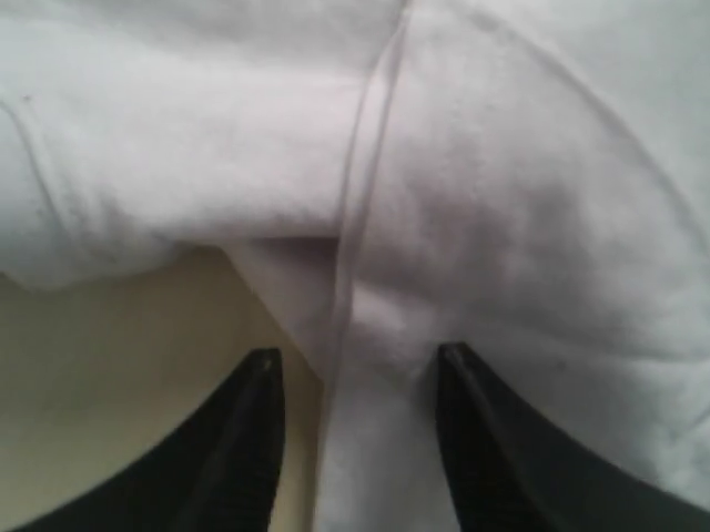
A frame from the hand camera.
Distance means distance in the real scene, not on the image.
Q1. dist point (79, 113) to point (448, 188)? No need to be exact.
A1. 8 cm

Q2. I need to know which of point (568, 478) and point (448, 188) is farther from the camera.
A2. point (448, 188)

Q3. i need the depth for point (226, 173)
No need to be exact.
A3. 11 cm

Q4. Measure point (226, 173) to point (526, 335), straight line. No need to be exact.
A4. 7 cm

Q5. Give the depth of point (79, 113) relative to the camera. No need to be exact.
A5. 11 cm

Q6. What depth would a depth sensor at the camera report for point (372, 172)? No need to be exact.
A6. 11 cm

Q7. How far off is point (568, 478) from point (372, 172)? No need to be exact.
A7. 7 cm

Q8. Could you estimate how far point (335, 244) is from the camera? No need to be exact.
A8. 13 cm

